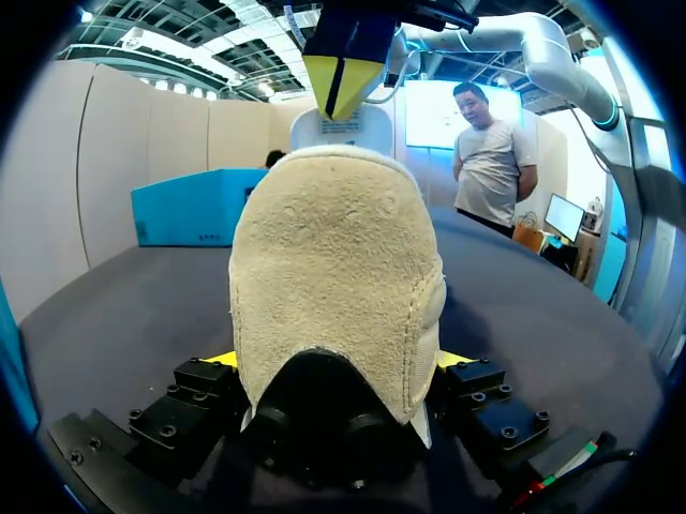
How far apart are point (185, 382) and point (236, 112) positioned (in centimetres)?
280.0

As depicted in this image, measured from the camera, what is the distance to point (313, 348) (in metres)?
0.066

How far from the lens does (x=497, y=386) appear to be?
0.212ft

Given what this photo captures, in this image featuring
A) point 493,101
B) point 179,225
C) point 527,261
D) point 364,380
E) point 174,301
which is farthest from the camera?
point 493,101

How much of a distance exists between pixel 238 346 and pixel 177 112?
2.433 m

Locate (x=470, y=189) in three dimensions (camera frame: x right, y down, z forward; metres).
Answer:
(0.649, -0.369, 0.967)

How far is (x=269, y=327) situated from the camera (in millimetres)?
69

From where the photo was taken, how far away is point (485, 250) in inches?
15.00

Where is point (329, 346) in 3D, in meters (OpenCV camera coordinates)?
(-0.004, 0.026, 0.066)

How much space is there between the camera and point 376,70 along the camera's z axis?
3.25 inches

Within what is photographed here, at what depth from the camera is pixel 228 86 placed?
11.580ft

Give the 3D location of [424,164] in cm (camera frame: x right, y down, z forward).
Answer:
(71.6, -83.5, 171.6)

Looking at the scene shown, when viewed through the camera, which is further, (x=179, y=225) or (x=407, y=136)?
(x=407, y=136)

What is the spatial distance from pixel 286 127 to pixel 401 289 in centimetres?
277.5

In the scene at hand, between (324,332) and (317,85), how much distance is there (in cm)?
11.7

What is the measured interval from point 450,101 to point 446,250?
5.978 ft

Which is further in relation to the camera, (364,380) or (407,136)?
(407,136)

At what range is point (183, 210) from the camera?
1.146 ft

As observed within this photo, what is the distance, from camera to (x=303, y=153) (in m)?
0.070

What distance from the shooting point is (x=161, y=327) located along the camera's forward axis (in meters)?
0.154

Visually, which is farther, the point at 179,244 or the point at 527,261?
the point at 179,244

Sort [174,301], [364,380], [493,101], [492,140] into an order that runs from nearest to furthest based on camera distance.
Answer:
[364,380], [174,301], [492,140], [493,101]

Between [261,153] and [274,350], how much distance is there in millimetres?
2823
